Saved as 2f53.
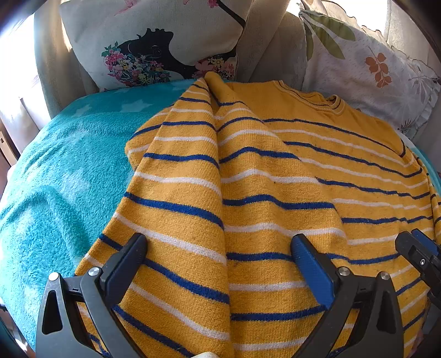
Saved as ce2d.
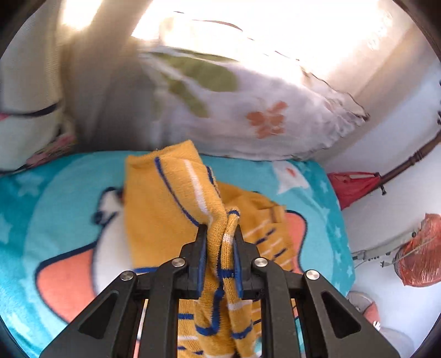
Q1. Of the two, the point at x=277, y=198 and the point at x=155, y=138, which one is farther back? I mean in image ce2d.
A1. The point at x=277, y=198

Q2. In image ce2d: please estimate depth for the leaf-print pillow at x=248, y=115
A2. About 0.210 meters

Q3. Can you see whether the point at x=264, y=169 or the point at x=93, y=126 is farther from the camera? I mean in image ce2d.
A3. The point at x=264, y=169

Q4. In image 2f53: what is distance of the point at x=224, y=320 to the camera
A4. About 0.066 meters

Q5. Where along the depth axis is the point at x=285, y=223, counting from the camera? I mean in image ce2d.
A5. About 0.299 meters

